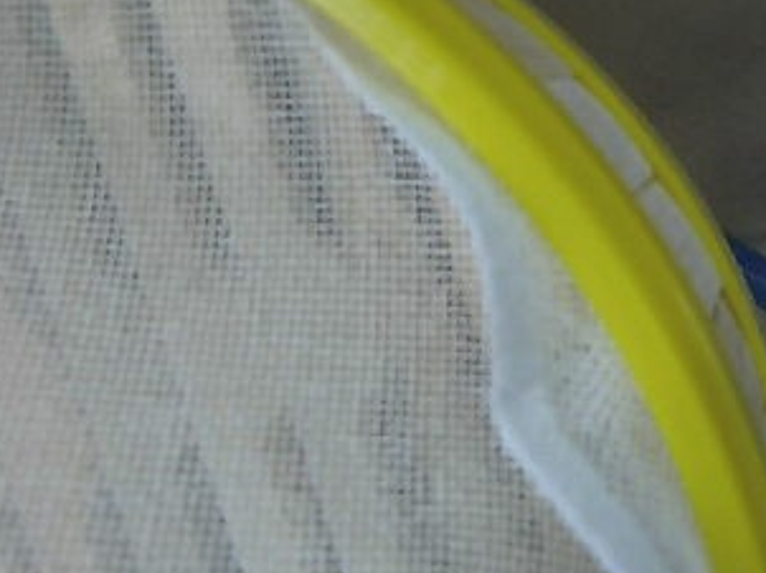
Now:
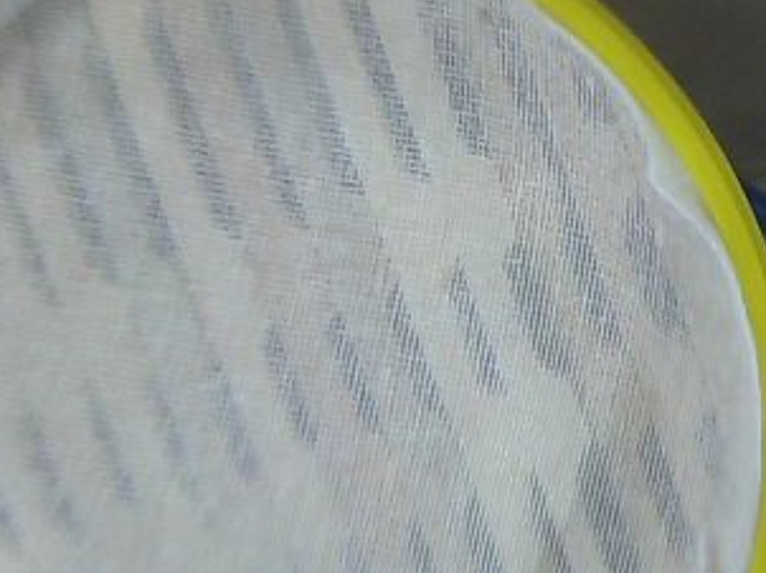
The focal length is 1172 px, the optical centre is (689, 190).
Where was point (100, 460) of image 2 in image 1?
out of view
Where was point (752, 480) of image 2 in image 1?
out of view
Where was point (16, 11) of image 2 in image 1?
out of view
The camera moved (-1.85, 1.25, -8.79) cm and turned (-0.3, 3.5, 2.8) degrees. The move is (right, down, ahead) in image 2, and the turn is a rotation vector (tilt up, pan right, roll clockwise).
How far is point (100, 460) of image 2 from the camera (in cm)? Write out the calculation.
Same point in image 1: out of view, so can't triangulate
Depth ≈ 25.4 cm
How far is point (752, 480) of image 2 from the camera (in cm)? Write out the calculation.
Same point in image 1: out of view, so can't triangulate
Depth ≈ 23.0 cm
